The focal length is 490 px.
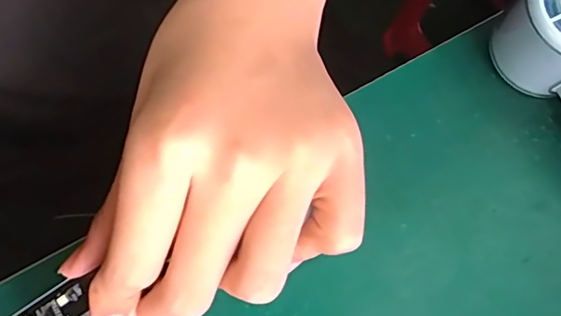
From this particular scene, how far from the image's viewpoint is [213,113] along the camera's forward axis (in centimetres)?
16.5

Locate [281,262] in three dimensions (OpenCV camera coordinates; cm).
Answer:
(0.1, 3.5, 17.0)

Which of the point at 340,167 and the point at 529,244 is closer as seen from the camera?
the point at 340,167

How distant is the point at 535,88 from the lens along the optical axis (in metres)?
0.248

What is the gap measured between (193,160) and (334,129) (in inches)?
2.01

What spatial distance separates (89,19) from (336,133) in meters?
0.196

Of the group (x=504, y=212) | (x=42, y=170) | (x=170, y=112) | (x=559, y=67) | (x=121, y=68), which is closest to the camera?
(x=170, y=112)

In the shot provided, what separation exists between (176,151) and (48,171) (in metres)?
0.301

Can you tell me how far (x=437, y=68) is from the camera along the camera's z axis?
272 millimetres

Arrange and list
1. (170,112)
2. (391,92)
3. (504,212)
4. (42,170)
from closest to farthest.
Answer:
(170,112), (504,212), (391,92), (42,170)

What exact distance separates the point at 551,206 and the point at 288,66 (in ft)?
0.515

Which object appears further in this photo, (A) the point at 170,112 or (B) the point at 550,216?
(B) the point at 550,216

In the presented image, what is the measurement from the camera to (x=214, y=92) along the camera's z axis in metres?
0.169

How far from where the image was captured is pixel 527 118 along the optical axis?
25.7 cm

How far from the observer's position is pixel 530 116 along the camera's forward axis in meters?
0.257

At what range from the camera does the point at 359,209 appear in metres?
0.177

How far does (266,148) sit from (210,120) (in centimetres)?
2.0

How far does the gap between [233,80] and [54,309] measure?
12.2 cm

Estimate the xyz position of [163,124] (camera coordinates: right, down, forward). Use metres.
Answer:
(-0.037, -0.011, 0.159)

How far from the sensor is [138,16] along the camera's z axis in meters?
0.314

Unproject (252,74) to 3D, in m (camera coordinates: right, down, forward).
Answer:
(-0.010, -0.030, 0.179)

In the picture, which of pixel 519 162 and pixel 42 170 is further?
pixel 42 170

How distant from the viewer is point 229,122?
0.165 metres
